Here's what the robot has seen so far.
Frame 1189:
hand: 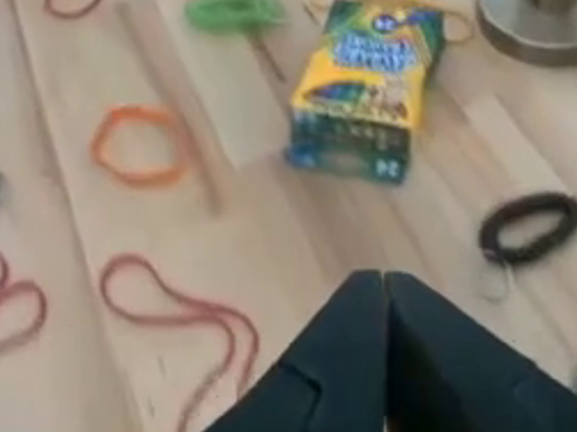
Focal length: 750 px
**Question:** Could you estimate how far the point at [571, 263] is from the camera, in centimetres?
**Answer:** About 37.7 cm from the camera.

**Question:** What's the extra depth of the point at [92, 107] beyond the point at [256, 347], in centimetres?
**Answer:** Roughly 10.1 cm farther from the camera.

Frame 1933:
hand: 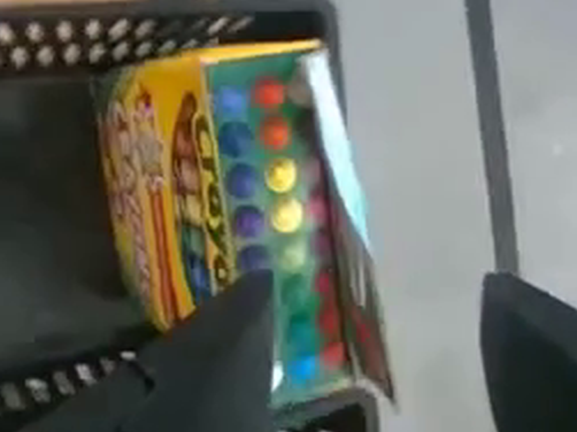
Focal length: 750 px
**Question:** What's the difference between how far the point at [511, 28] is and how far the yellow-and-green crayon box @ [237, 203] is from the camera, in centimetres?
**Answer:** Depth difference is 147.5 cm.

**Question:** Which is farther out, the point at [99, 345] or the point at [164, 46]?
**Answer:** The point at [99, 345] is deeper.

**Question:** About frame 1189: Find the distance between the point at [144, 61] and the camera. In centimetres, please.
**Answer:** Approximately 49.0 cm.

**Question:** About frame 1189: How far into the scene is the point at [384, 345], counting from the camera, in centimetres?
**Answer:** 8.0 cm or so.

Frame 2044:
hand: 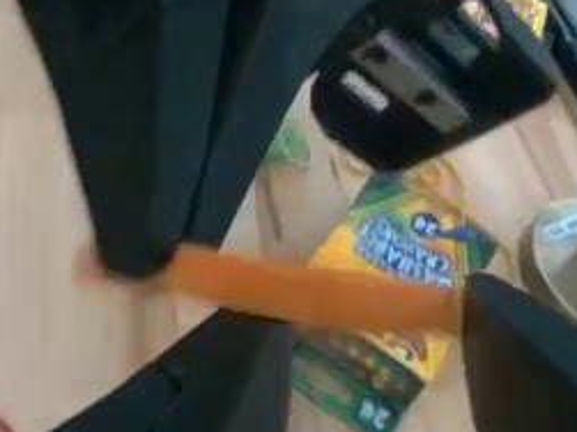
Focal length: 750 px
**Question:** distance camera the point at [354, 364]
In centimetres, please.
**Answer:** It's about 31.8 cm away.

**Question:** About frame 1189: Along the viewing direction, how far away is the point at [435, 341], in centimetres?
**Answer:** The camera is 8.0 cm from the point at [435, 341].

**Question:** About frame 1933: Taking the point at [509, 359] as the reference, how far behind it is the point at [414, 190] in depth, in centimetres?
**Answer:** Close to 142.9 cm.

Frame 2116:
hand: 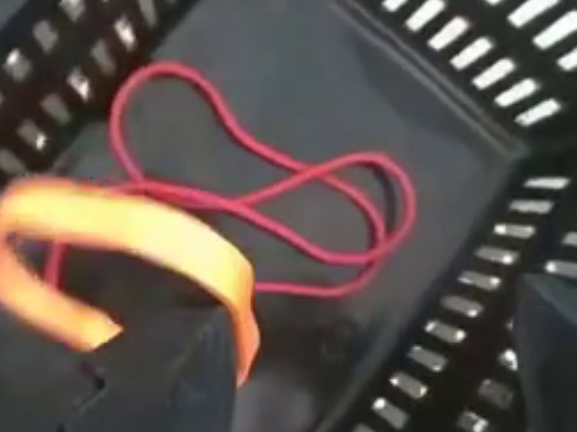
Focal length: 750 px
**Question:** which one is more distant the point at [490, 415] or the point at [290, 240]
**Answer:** I'd go with the point at [290, 240].

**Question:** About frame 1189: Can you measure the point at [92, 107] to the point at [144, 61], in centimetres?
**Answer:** Just about 4.7 cm.

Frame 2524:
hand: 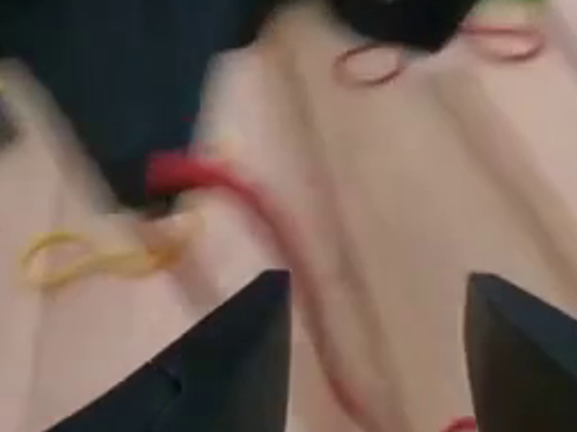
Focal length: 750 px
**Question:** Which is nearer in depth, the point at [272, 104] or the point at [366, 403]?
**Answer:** The point at [366, 403] is in front.

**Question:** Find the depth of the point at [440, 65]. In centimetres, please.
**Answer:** Roughly 40.8 cm.

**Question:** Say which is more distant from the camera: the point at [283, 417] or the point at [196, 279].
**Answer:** That would be the point at [196, 279].

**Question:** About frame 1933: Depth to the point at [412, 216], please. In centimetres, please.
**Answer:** 152.5 cm or so.

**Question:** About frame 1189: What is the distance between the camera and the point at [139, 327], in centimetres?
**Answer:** It's roughly 38.4 cm from the lens.

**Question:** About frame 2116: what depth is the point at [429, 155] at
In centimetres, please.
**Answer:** About 17.3 cm from the camera.

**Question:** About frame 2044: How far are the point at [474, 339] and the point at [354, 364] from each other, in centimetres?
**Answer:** Around 22.2 cm.

